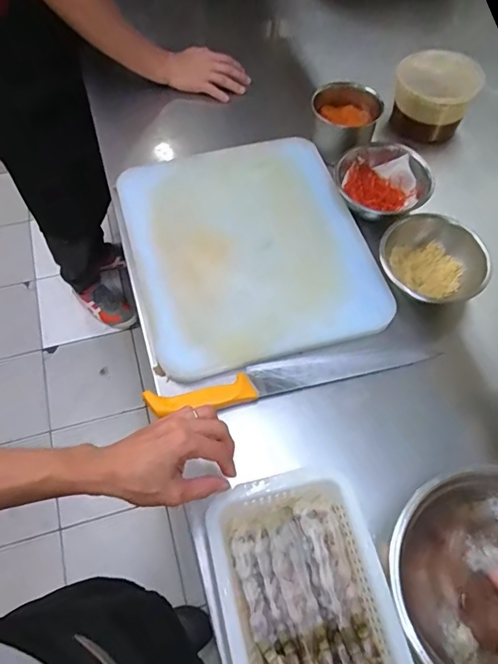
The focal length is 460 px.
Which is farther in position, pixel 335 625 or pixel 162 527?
pixel 162 527

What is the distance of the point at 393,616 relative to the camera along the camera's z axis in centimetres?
44.2

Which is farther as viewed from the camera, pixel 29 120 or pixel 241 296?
pixel 29 120

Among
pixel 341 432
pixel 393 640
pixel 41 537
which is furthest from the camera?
pixel 41 537

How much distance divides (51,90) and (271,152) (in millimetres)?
591

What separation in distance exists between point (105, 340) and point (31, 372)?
0.267 m

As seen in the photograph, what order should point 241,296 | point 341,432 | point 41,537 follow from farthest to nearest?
1. point 41,537
2. point 241,296
3. point 341,432

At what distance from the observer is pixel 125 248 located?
727 mm

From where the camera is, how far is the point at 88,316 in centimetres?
169.5

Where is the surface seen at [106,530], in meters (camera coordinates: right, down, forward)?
(-0.410, 0.573, 1.317)

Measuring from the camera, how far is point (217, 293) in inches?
27.43

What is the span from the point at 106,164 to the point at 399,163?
1.673 feet

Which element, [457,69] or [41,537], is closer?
[457,69]

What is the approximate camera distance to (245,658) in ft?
1.393

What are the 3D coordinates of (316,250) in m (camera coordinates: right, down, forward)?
(0.103, -0.124, 0.709)

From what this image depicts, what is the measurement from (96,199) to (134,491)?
986mm

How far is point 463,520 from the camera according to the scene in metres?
0.523

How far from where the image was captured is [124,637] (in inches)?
21.42

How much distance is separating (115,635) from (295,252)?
0.559 metres

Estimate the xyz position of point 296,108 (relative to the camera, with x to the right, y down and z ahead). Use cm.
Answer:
(11.4, -52.9, 112.6)

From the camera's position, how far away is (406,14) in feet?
3.960

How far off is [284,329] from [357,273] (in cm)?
14.5

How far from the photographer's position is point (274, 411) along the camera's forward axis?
2.006ft
